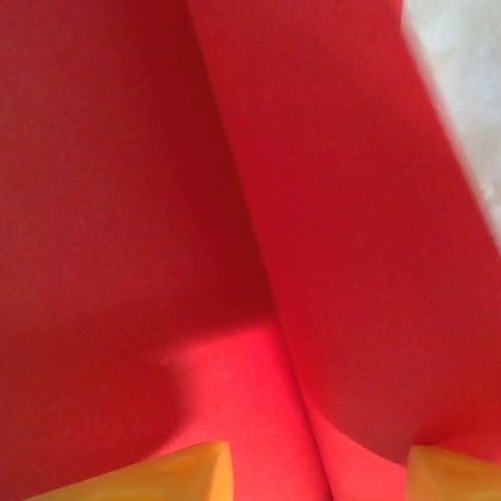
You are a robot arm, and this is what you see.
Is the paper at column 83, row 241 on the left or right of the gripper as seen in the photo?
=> That's left.
